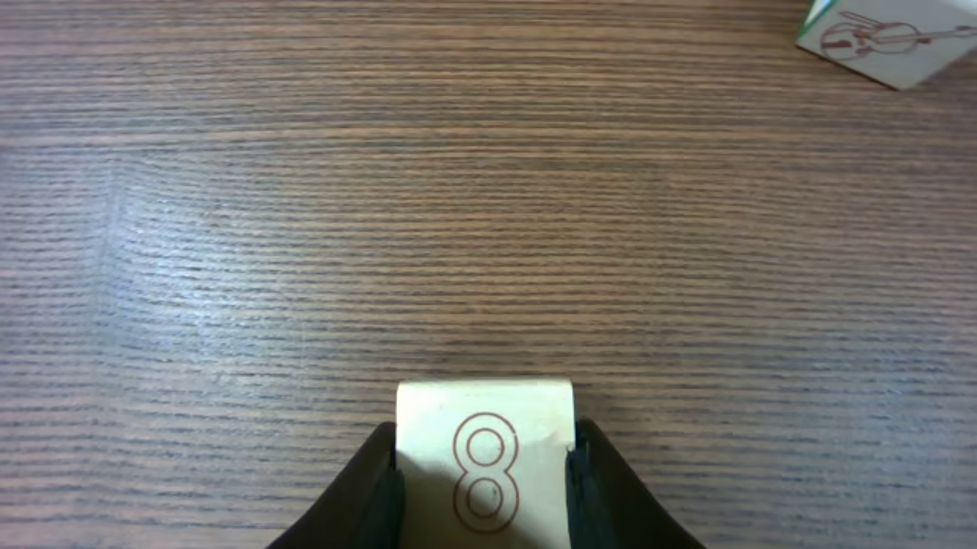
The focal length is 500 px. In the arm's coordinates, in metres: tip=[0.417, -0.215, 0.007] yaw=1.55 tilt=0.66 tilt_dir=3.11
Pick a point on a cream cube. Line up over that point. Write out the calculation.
Cream cube: pixel (486, 459)
Going straight down, the gripper lands at: (485, 451)
Offset right in the image: about 0.000 m
Offset up in the image: about 0.000 m
Image right, in the arm's axes = (cos(yaw), sin(yaw)) = (cos(1.55), sin(1.55)) = (0.021, 1.000)
Image up, in the arm's axes = (-sin(yaw), cos(yaw)) = (-1.000, 0.021)
Move = offset right * image right + offset up * image up = 0.000 * (0.021, 1.000) + 0.000 * (-1.000, 0.021) = (0.000, 0.000) m
Target = tip + move = (0.417, -0.215) + (0.000, 0.000) = (0.417, -0.215) m
Length of the move = sqrt(0.000^2 + 0.000^2) = 0.000 m
Lined up to begin with (within 0.02 m)? 0.000 < 0.02, so yes
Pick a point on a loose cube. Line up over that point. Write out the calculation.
Loose cube: pixel (893, 38)
Going straight down, the gripper lands at: (485, 451)
Offset right in the image: about 0.095 m
Offset up in the image: about 0.093 m
Image right, in the arm's axes = (cos(yaw), sin(yaw)) = (cos(1.55), sin(1.55)) = (0.021, 1.000)
Image up, in the arm's axes = (-sin(yaw), cos(yaw)) = (-1.000, 0.021)
Move = offset right * image right + offset up * image up = 0.095 * (0.021, 1.000) + 0.093 * (-1.000, 0.021) = (-0.091, 0.097) m
Target = tip + move = (0.417, -0.215) + (-0.091, 0.097) = (0.326, -0.118) m
Length of the move = sqrt((-0.091)^2 + 0.097^2) = 0.133 m
Lined up to begin with (within 0.02 m)? 0.133 >= 0.02, so no
